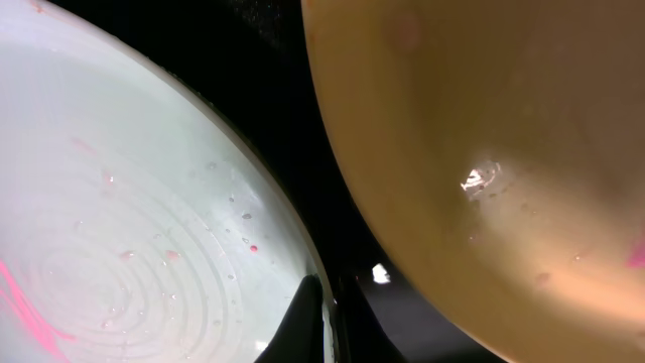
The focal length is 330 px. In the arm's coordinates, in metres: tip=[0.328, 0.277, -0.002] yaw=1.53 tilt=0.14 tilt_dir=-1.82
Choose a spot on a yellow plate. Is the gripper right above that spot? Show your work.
Yellow plate: pixel (484, 131)
Spot straight below the gripper: (322, 285)
Error right in the image ≈ 0.038 m
Error up in the image ≈ 0.050 m
Image right, in the arm's axes = (cos(yaw), sin(yaw)) = (cos(1.53), sin(1.53)) = (0.041, 0.999)
Image up, in the arm's axes = (-sin(yaw), cos(yaw)) = (-0.999, 0.041)
Move = error right · image right + error up · image up = 0.038 · (0.041, 0.999) + 0.050 · (-0.999, 0.041) = (-0.048, 0.040) m
New position = tip + move = (0.328, 0.277) + (-0.048, 0.040) = (0.280, 0.317) m
Length of the move = √((-0.048)² + 0.040²) = 0.062 m
Lined up (within 0.02 m)? 0.062 ≥ 0.02, so no
